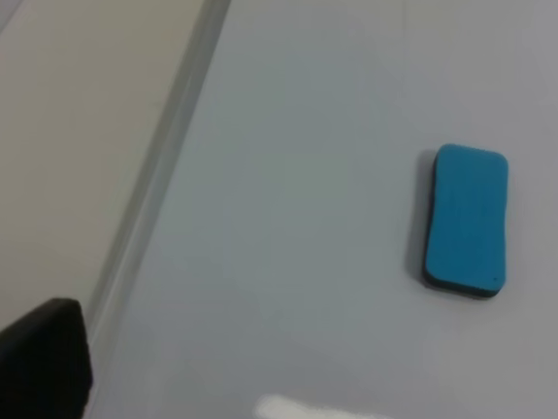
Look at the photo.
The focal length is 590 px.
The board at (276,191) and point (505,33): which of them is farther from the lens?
Point (505,33)
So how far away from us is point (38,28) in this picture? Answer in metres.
0.461 metres
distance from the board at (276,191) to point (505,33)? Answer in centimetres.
25.4 centimetres
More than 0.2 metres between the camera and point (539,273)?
Yes
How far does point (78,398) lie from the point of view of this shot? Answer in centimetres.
11.9 centimetres
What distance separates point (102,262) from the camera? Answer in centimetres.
35.6 centimetres
